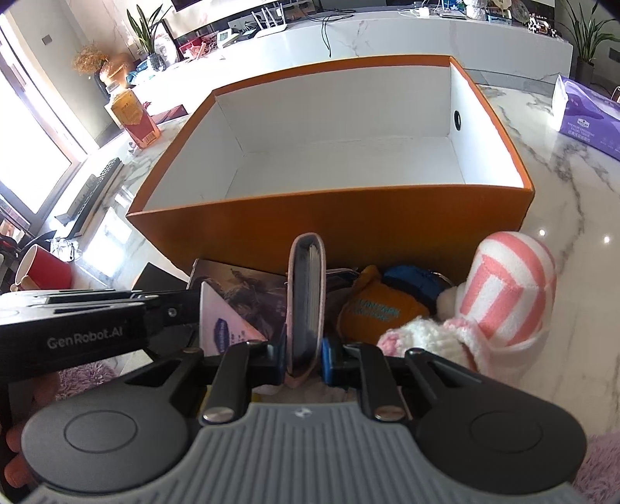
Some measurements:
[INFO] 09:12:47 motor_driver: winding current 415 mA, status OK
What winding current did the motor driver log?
The motor driver logged a winding current of 415 mA.
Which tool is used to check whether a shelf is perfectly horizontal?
A spirit level
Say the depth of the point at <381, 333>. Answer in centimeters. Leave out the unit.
17.3
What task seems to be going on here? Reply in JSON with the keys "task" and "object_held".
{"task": "picking up or moving an item next to an open box, possibly to put it in the box", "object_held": "a slim, upright object with rounded ends"}
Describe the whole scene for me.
A black gripper holds a slim, upright object in front of an open box with an orange-brown outside and a white inside. Soft toys and other small items lie in front of the box on a white marble-patterned surface. Further back there are a keyboard, a purple package, potted plants and a bright window or door on the left.
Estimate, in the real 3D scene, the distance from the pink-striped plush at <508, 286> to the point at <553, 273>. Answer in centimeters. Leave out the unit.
3.1
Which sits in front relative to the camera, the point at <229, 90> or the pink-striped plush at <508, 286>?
pink-striped plush at <508, 286>
